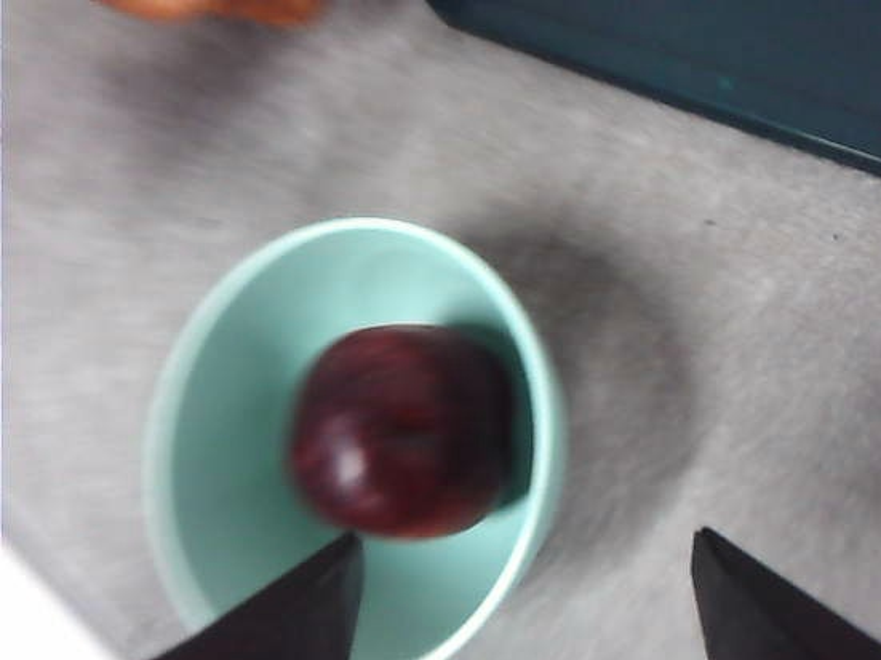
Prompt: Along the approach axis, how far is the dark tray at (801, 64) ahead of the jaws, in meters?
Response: Moving straight along its axis, the tool tip reaches the level of the dark tray at (801, 64) after 0.116 m.

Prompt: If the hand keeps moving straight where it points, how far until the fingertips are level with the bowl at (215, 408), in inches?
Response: Projected onto the approach axis, the distance from the fingertips to the bowl at (215, 408) comes to 3.2 in.

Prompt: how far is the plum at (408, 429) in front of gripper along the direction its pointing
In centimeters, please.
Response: The approach depth from the fingertips to the plum at (408, 429) is about 5.3 cm.

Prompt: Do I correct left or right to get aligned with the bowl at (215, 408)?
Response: Relative to the gripper, the bowl at (215, 408) is on the left.

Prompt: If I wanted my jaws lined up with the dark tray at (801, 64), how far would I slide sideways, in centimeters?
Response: Centering the tool tip on the dark tray at (801, 64) calls for a sideways translation of 7.7 cm right.

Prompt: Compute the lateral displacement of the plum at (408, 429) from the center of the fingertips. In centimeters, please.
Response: Laterally, the plum at (408, 429) lies away from the gripper tips by 2.9 cm left.

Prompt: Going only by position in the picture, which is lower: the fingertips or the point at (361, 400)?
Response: The fingertips are lower in the picture.

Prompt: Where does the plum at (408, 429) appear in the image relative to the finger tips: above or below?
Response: In the image, the plum at (408, 429) is above the finger tips.

